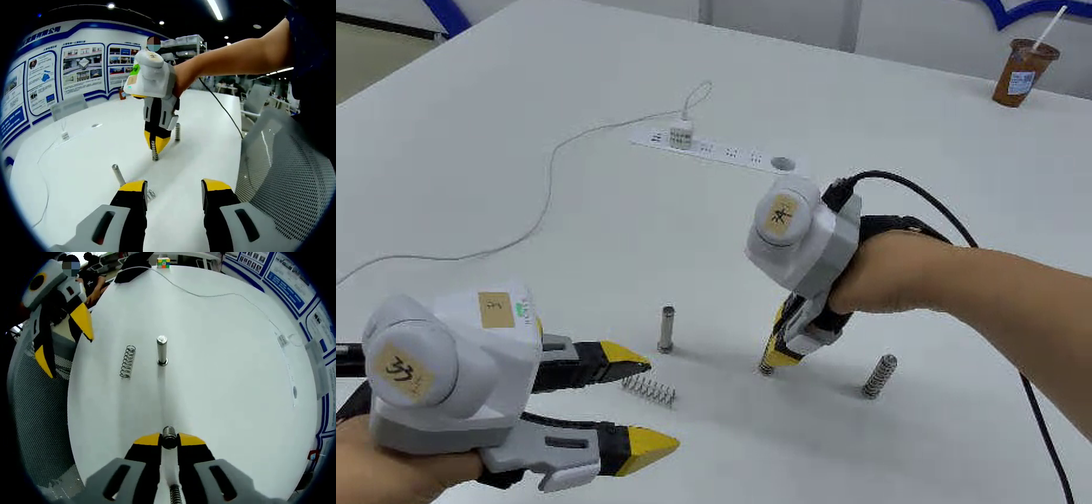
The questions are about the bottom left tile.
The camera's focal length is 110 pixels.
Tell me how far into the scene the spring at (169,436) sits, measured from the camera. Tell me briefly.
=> Roughly 0.105 m from the viewpoint.
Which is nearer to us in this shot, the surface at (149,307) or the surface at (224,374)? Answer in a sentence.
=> That's the surface at (224,374).
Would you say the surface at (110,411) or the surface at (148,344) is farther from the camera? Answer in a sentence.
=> My answer is the surface at (148,344).
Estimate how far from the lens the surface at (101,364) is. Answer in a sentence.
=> I'd estimate 0.167 m.
